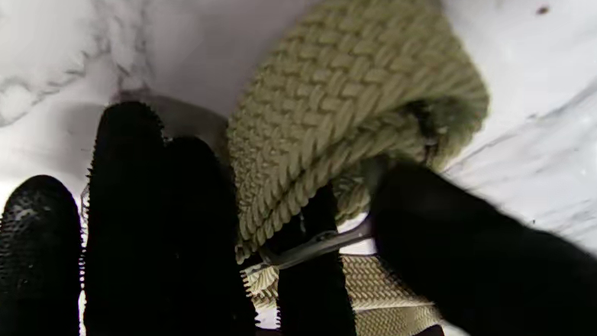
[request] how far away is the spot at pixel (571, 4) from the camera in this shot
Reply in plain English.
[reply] In this image, the depth of the spot at pixel (571, 4) is roughly 12.3 cm.
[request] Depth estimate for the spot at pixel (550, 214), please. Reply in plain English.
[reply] From where the picture was taken, the spot at pixel (550, 214) is about 27.6 cm away.
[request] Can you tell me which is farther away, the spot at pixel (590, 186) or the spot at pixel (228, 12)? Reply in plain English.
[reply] In this photo, of the spot at pixel (590, 186) and the spot at pixel (228, 12), the more distant one is the spot at pixel (590, 186).
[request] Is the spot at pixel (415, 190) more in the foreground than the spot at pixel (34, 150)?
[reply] yes
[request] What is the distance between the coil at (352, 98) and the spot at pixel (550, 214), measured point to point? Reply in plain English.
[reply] The distance separating the coil at (352, 98) and the spot at pixel (550, 214) is roughly 23.2 cm.
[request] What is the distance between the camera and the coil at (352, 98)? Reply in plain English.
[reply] Looking through the camera, the coil at (352, 98) is about 9.3 cm away.
